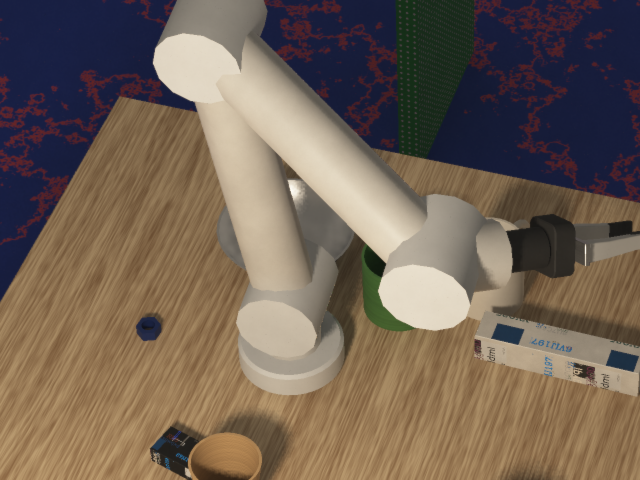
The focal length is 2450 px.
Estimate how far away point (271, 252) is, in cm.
271.2
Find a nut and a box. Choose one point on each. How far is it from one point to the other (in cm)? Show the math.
Nut: pixel (148, 324), depth: about 292.1 cm
Box: pixel (559, 353), depth: about 281.7 cm
Offset across the image: about 48.0 cm
Depth offset = 292.1 - 281.7 = 10.4 cm
Total distance = sqrt(offset across the image^2 + depth offset^2) = sqrt(48.0^2 + 10.4^2) = 49.1 cm
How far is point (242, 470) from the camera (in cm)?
272.8
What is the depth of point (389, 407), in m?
2.823
